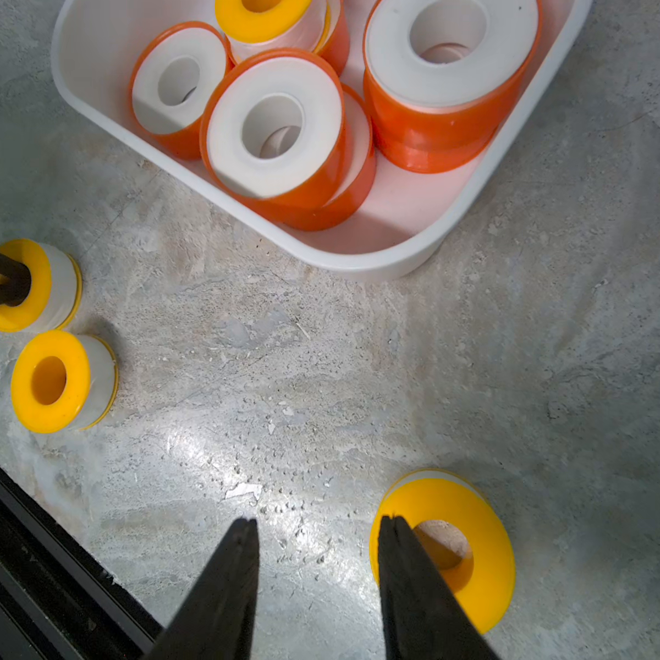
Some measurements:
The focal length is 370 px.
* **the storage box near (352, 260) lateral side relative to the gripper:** right
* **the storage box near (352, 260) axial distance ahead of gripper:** 7.1 cm
